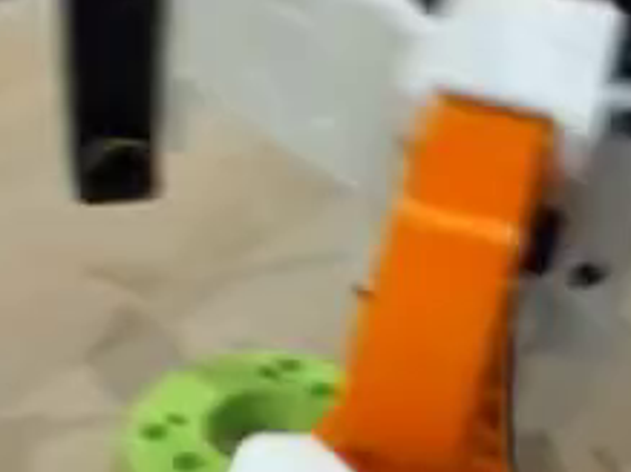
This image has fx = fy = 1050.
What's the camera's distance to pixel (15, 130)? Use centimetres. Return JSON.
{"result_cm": 58.5}

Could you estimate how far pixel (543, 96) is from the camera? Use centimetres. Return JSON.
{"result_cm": 17.1}

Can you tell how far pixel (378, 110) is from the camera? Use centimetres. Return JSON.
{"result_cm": 23.2}

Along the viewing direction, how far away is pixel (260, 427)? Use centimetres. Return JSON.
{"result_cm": 38.6}

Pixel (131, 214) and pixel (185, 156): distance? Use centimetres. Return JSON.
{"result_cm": 6.3}

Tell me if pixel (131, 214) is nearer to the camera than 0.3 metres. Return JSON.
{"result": false}

